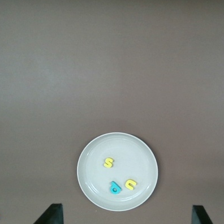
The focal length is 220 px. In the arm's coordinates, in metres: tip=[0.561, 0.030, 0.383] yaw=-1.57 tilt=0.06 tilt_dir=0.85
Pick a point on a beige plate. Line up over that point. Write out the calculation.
Beige plate: pixel (131, 146)
Going straight down, the gripper lands at: (144, 143)
Offset right in the image ~ -0.032 m
Offset up in the image ~ -0.010 m
Image right, in the arm's axes = (cos(yaw), sin(yaw)) = (cos(-1.57), sin(-1.57)) = (0.001, -1.000)
Image up, in the arm's axes = (-sin(yaw), cos(yaw)) = (1.000, 0.001)
Move = offset right * image right + offset up * image up = -0.032 * (0.001, -1.000) + (-0.010) * (1.000, 0.001) = (-0.010, 0.032) m
New position = tip + move = (0.561, 0.030) + (-0.010, 0.032) = (0.551, 0.062) m
Distance to move = sqrt((-0.010)**2 + 0.032**2) = 0.034 m
Lined up before the move (within 0.02 m)? 0.034 >= 0.02, so no
